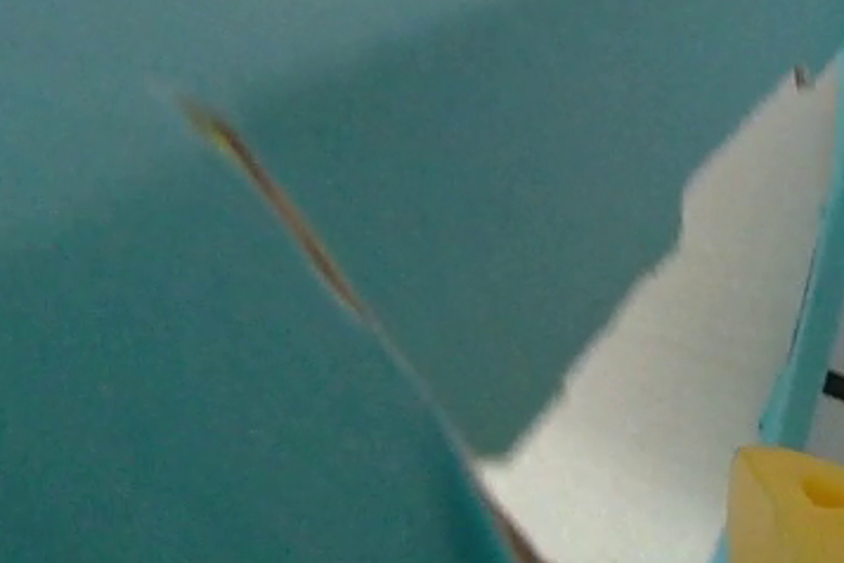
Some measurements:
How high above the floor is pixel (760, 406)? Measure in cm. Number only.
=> 0.0
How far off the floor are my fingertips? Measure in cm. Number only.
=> 6.3
